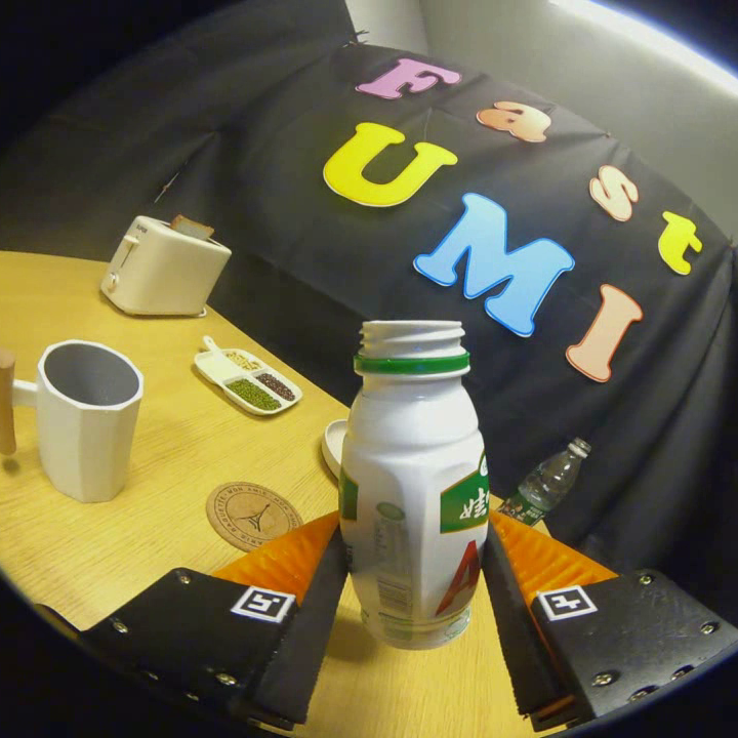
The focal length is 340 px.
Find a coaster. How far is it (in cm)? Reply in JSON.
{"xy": [253, 516], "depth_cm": 23.3}
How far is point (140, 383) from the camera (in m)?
0.161
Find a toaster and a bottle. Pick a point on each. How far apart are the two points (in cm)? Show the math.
Toaster: pixel (167, 264), depth ≈ 42.7 cm
Bottle: pixel (413, 475), depth ≈ 9.7 cm
Difference in the image plane ≈ 50.9 cm
Depth difference = 42.7 - 9.7 = 33.0 cm
Total distance = √(difference in the image plane² + depth difference²) = √(50.9² + 33.0²) = 60.7 cm
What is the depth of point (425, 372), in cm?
10.1
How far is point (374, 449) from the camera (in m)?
0.102
